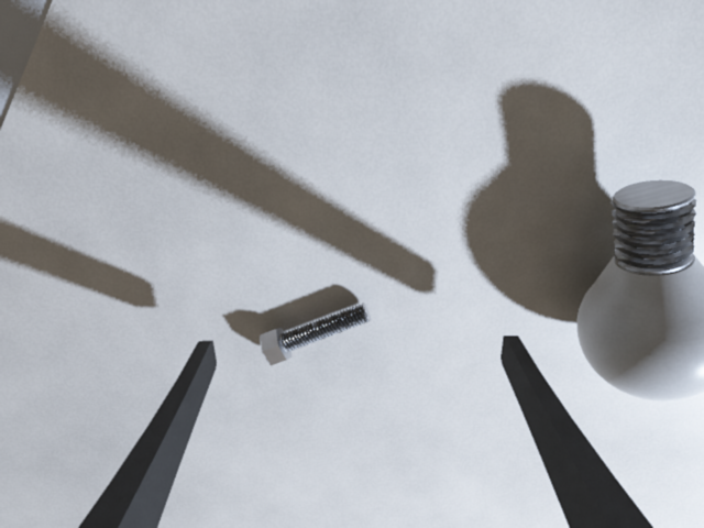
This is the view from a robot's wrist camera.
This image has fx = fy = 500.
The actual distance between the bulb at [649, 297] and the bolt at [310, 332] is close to 3.4in.
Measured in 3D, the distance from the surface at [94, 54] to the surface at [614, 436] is 7.6in.
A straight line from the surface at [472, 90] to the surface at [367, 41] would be 1.1in long.
